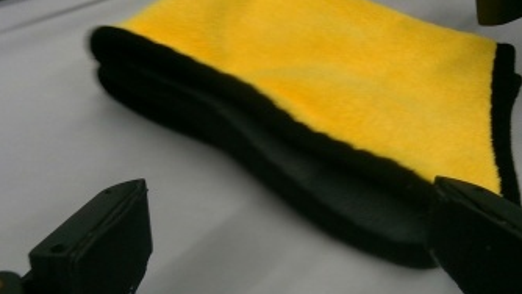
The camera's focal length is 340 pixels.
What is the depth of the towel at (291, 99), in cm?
18.0
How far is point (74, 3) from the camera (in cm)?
20.2
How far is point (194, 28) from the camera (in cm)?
18.4
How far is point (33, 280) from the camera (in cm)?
6.1
